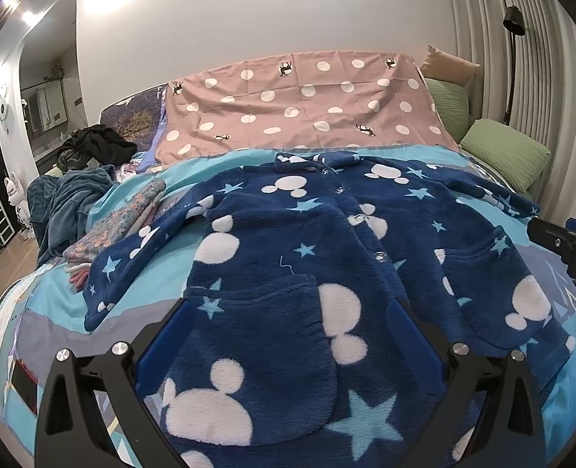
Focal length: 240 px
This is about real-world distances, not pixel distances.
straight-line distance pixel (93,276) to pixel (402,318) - 53.2 cm
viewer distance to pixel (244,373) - 15.2 cm
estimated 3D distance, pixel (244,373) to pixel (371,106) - 117.6 cm
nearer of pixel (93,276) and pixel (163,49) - pixel (93,276)
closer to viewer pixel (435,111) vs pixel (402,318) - pixel (402,318)
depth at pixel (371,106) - 97.4 cm
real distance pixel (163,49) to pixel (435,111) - 163.7 cm
